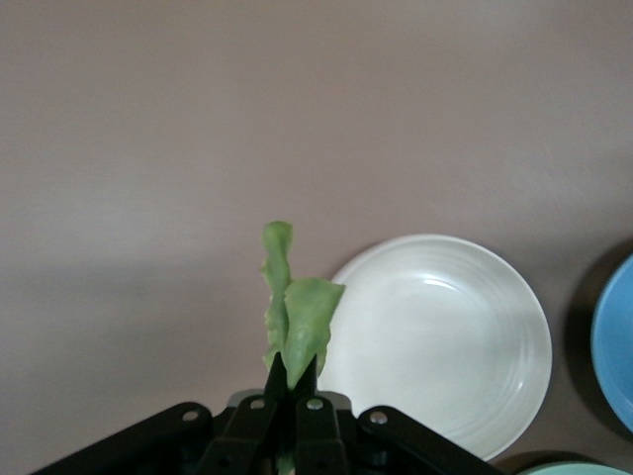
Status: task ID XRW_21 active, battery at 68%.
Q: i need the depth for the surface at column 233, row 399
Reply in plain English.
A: 123 millimeters from the camera.
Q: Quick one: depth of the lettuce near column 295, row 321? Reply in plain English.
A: I'd say 141 millimeters.
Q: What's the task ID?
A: It's XRW_21.
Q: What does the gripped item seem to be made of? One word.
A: Plastic
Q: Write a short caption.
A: A black gripper holds a green, leaf-like item beside a white plate.
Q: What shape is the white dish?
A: The white dish is round.
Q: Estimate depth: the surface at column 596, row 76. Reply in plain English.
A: 323 millimeters.
